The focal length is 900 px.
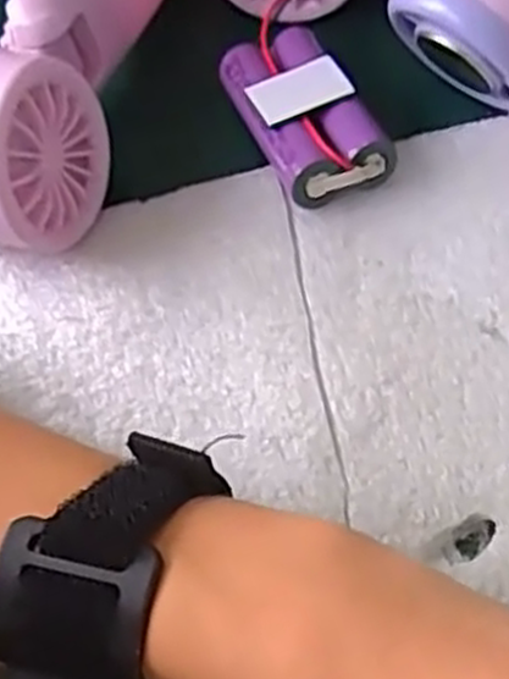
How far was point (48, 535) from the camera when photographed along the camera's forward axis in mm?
196

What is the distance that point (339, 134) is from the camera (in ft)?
1.018

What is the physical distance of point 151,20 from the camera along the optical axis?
353mm

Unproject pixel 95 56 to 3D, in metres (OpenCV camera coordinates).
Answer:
(-0.050, -0.089, 0.328)

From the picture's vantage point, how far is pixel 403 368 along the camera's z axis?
274mm

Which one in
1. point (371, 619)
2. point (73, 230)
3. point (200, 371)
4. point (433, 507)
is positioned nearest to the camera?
point (371, 619)

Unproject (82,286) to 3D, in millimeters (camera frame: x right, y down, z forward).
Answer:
(-54, -15, 306)

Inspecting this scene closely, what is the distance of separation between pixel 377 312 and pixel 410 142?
0.066 meters

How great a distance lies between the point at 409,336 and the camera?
27.8 cm

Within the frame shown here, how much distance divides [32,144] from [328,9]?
0.417ft

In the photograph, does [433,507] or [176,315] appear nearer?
[433,507]

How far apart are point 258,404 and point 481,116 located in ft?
0.428

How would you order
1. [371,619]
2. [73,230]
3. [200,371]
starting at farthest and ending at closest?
[73,230]
[200,371]
[371,619]

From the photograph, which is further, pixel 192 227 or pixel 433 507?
pixel 192 227

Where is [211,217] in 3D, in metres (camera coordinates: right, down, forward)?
(-0.013, -0.038, 0.313)

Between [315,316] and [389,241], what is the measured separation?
0.036 metres

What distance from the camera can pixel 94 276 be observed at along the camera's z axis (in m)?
0.306

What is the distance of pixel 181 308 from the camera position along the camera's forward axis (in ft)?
0.968

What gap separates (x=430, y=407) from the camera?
0.267 m

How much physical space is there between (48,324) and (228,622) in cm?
14.6

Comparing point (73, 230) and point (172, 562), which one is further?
point (73, 230)

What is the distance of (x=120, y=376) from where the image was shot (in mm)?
289

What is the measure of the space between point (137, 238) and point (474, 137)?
117 millimetres
